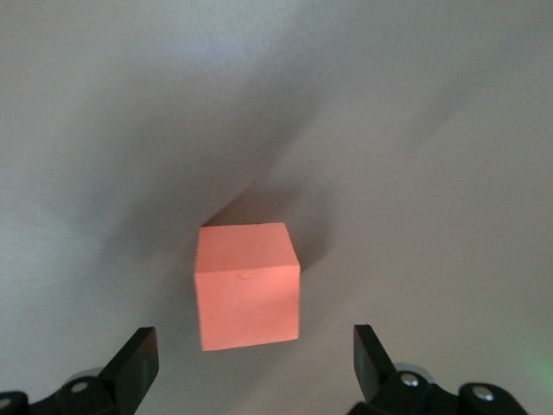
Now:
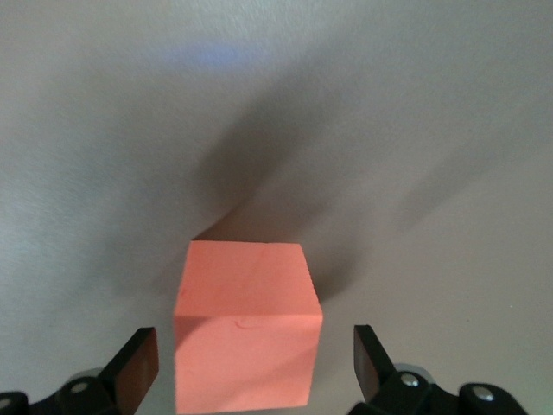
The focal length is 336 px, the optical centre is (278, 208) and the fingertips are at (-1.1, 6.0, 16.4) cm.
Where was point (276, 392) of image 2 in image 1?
[274, 329]
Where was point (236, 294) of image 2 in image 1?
[238, 258]
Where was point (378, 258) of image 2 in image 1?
[346, 229]
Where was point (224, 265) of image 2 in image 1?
[227, 241]
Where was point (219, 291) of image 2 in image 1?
[226, 257]
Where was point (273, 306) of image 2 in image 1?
[264, 262]
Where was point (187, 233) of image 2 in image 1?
[197, 222]
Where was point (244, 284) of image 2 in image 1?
[242, 250]
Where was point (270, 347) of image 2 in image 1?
[265, 291]
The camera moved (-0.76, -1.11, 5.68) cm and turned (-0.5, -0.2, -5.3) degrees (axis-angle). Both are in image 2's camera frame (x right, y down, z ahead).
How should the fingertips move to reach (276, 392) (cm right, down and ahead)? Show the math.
Same point in image 1: (274, 329)
Lens distortion: small
Without the rotation = (274, 329) rotated by (0.5, 0.2, 5.3) degrees = (264, 325)
Disparity in y = 325 - 392 = -67 px
Pixels from centre = 325 - 208 = 117 px
Depth = (focal length · move down - pixels from centre · move ahead) / disparity = (336 · (-1.11) - 117 · 5.68) / (-67) = (-372.96 - 664.56) / (-67) = -1037.52 / (-67) = 15.5 cm
Right of the camera = (x - centre x) · depth / focal length = (276 - 278) · 15.5 / 336 = -0.1 cm
Down from the camera = (y - centre y) · depth / focal length = (392 - 208) · 15.5 / 336 = 8.5 cm
From the fingertips = (right, down, depth) - fingertips = (-0.1, 8.5, 15.5) - (-1.1, 6.0, 16.4) = (1.0, 2.5, -0.9) cm
If I closed now, would that point be between the fingertips? no
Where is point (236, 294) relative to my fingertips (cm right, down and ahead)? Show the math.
Same point in image 1: (238, 258)
Lens distortion: small
Without the rotation = (238, 258) rotated by (0.5, 0.2, 5.3) degrees = (235, 251)
Disparity in y = 251 - 294 = -43 px
Pixels from centre = 251 - 208 = 43 px
Depth = (focal length · move down - pixels from centre · move ahead) / disparity = (336 · (-1.11) - 43 · 5.68) / (-43) = (-372.96 - 244.24) / (-43) = -617.2 / (-43) = 14.4 cm
Right of the camera = (x - centre x) · depth / focal length = (236 - 278) · 14.4 / 336 = -1.8 cm
Down from the camera = (y - centre y) · depth / focal length = (294 - 208) · 14.4 / 336 = 3.7 cm
From the fingertips = (right, down, depth) - fingertips = (-1.8, 3.7, 14.4) - (-1.1, 6.0, 16.4) = (-0.7, -2.3, -2.0) cm
If I closed now, would that point be between the fingertips? no
